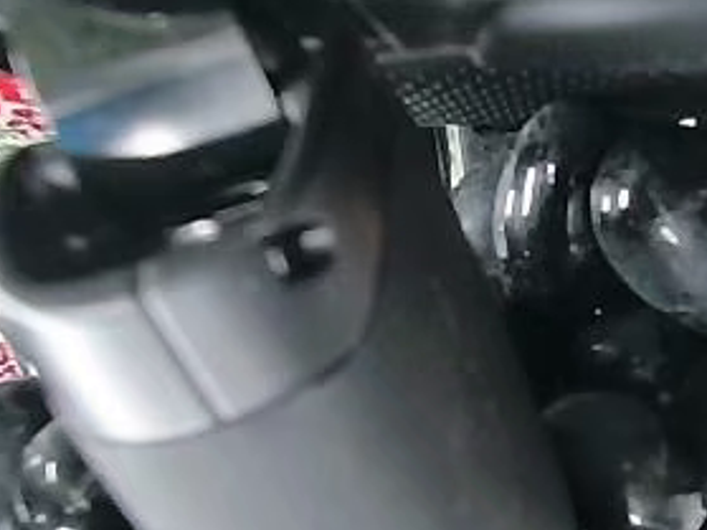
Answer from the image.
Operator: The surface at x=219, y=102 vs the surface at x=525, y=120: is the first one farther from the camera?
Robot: no
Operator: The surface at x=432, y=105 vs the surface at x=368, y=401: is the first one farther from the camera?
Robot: yes
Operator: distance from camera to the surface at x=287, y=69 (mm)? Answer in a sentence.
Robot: In camera coordinates, the surface at x=287, y=69 has a depth of 59 millimetres.
